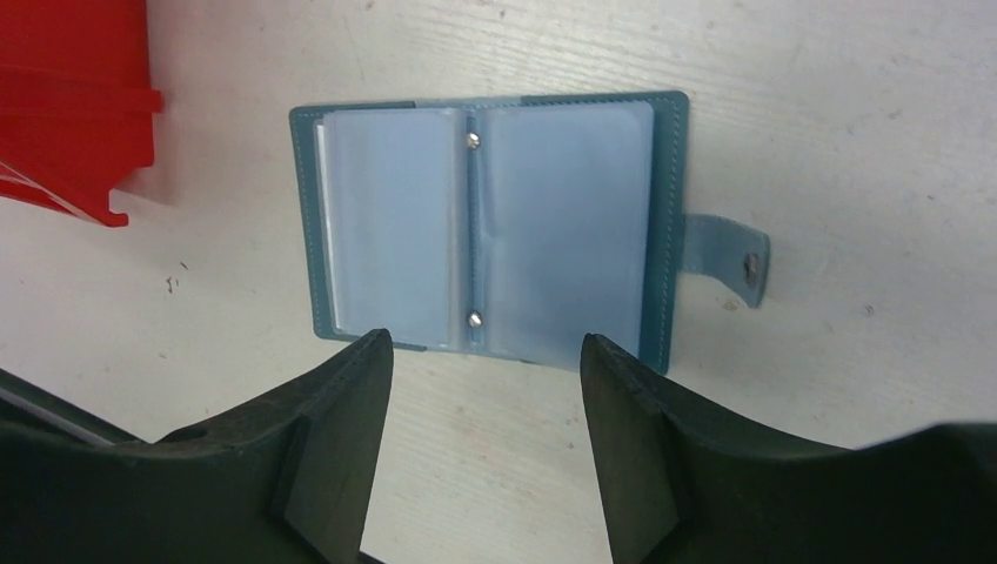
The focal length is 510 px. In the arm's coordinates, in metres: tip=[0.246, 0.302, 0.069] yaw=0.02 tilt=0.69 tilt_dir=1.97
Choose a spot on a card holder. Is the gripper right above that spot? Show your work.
Card holder: at (500, 229)
Going straight down, the gripper lands at: (527, 295)
Gap right in the image ~ -0.011 m
Gap up in the image ~ 0.025 m
Image right, in the arm's axes = (cos(yaw), sin(yaw)) = (cos(0.02), sin(0.02)) = (1.000, 0.020)
Image up, in the arm's axes = (-sin(yaw), cos(yaw)) = (-0.020, 1.000)
Move = gap right * image right + gap up * image up = -0.011 * (1.000, 0.020) + 0.025 * (-0.020, 1.000) = (-0.011, 0.025) m
New position = tip + move = (0.246, 0.302) + (-0.011, 0.025) = (0.235, 0.327) m
Distance to move = sqrt((-0.011)**2 + 0.025**2) = 0.027 m
Lined up (within 0.02 m)? 0.027 >= 0.02, so no
